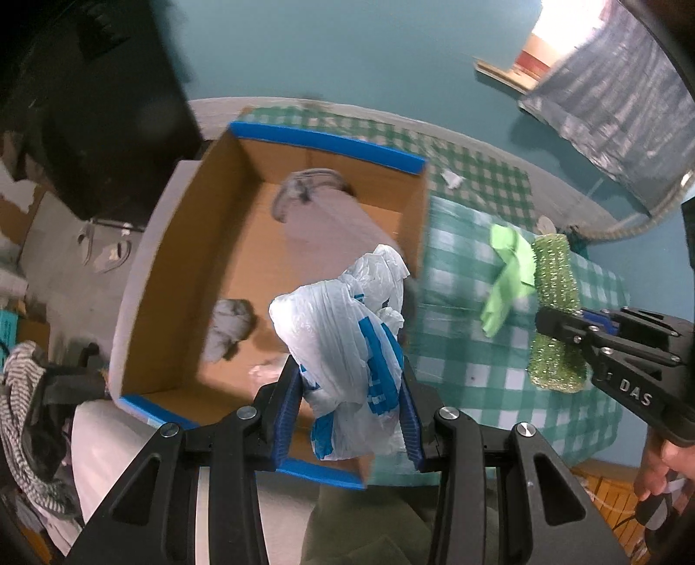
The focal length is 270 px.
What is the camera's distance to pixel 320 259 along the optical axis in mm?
245

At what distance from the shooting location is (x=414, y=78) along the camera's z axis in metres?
0.608

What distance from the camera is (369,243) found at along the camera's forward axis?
0.214 m

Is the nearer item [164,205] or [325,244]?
[325,244]

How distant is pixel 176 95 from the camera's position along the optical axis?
0.648 m

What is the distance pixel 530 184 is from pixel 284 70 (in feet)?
3.499

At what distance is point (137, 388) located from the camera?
185 mm

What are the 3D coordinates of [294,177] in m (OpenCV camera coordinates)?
(-0.052, -0.118, 0.250)

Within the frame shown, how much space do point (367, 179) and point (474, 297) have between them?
20.7cm

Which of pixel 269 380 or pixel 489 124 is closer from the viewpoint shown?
pixel 269 380

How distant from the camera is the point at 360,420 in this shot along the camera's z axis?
0.105m

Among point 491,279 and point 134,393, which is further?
point 491,279

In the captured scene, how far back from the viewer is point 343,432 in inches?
4.18

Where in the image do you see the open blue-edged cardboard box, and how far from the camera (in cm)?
[243, 278], 30.8 cm

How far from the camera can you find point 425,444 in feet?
0.218

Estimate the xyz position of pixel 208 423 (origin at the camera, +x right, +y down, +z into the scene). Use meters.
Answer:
(-0.124, 0.118, 0.196)

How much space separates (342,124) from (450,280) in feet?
2.415

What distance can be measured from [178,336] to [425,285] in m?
0.306
